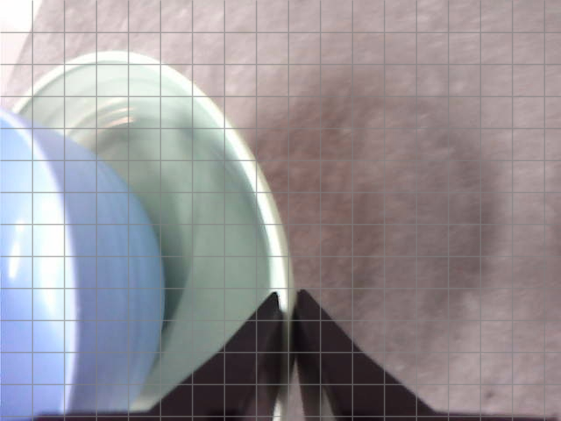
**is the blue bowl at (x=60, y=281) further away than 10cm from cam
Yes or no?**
Yes.

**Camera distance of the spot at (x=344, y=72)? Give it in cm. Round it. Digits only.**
27

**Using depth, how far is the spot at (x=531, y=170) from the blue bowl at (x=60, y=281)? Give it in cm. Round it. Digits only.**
22

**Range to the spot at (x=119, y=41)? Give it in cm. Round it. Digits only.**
48

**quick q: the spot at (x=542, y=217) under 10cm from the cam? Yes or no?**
No.

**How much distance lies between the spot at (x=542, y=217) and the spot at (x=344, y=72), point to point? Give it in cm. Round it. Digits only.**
15

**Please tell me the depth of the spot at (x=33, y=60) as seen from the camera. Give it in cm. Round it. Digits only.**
62

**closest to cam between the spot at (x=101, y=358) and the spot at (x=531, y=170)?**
spot at (x=101, y=358)

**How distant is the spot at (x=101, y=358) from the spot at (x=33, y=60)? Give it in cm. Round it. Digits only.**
68

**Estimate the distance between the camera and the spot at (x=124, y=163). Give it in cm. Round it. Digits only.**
17

